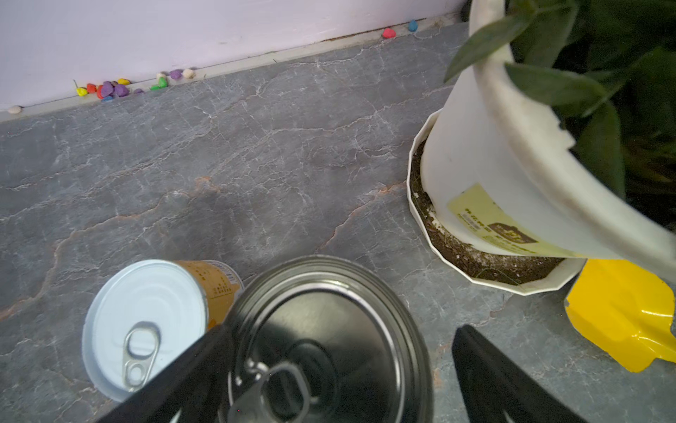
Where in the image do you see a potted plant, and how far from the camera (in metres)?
(475, 165), 0.123 metres

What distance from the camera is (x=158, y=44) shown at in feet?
0.721

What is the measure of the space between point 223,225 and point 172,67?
6.50 inches

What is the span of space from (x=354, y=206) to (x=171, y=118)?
20.3cm

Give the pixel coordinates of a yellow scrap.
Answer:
(621, 311)

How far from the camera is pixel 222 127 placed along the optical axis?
23.6 cm

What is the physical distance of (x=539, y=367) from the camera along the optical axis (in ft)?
0.610

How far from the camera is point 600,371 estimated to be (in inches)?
7.27

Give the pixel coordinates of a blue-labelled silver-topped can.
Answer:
(329, 340)

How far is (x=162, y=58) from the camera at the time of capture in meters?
0.233

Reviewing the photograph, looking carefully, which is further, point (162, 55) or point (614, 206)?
point (162, 55)

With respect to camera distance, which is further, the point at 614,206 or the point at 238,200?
the point at 238,200

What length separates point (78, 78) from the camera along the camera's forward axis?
23.2 centimetres

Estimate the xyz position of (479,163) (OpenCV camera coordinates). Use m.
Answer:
(0.070, -0.020, 0.119)

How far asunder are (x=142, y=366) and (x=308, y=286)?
0.398ft

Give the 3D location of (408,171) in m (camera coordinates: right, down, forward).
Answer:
(0.059, -0.027, 0.204)

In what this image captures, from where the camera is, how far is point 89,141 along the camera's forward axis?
0.237m

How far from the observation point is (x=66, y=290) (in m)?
0.208

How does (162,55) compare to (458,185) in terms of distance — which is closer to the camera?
(458,185)

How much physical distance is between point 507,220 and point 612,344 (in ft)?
0.488
